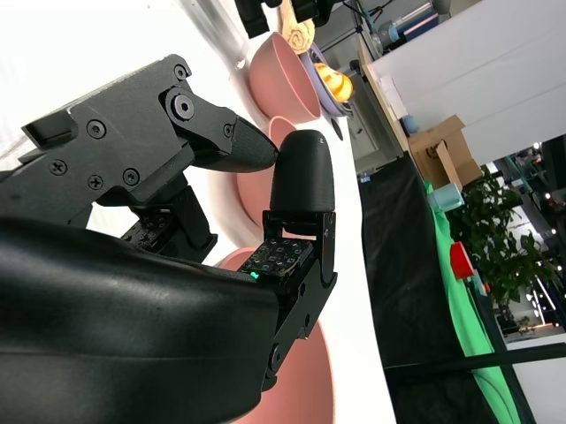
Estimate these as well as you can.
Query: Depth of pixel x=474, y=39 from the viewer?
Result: Pixel x=474, y=39 sits about 178.2 cm away.
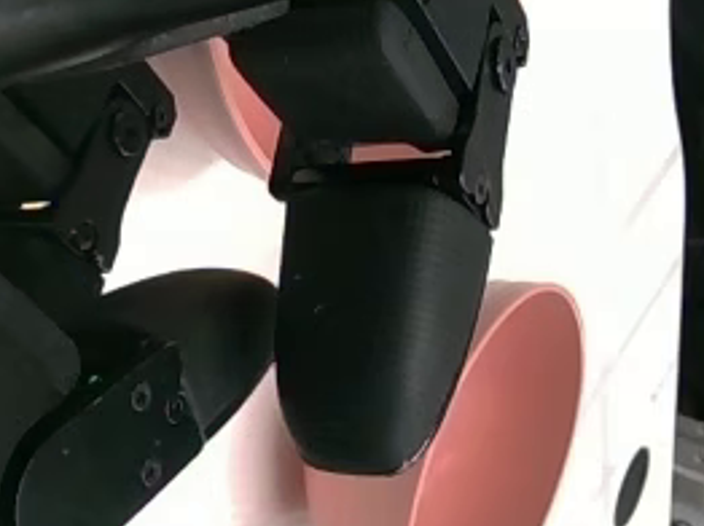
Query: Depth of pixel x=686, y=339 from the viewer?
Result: Pixel x=686, y=339 sits about 108.1 cm away.
